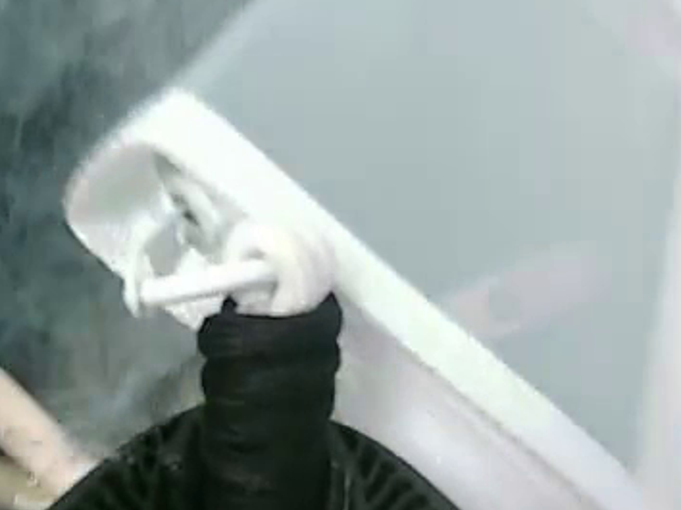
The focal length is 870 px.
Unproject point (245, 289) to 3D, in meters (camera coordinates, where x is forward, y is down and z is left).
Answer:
(0.115, 0.005, 0.013)

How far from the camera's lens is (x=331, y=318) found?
116 millimetres

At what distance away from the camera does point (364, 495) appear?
11.1 centimetres

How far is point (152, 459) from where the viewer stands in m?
0.12

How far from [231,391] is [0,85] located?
6.81 inches

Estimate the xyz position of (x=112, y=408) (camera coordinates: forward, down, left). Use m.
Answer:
(0.228, 0.041, 0.061)

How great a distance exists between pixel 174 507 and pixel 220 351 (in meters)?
0.02

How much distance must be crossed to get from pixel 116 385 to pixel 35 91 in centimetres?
8.9

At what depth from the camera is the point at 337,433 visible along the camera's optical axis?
123mm

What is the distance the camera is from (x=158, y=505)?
0.354 ft

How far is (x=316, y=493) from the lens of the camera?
4.61 inches

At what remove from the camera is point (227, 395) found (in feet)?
0.37

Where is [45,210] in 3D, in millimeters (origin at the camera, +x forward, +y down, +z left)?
(240, -12, 82)

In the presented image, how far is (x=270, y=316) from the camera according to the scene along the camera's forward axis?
11.5 cm

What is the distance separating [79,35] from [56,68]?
0.01 meters

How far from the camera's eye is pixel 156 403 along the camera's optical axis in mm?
231

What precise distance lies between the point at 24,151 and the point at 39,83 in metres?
0.02
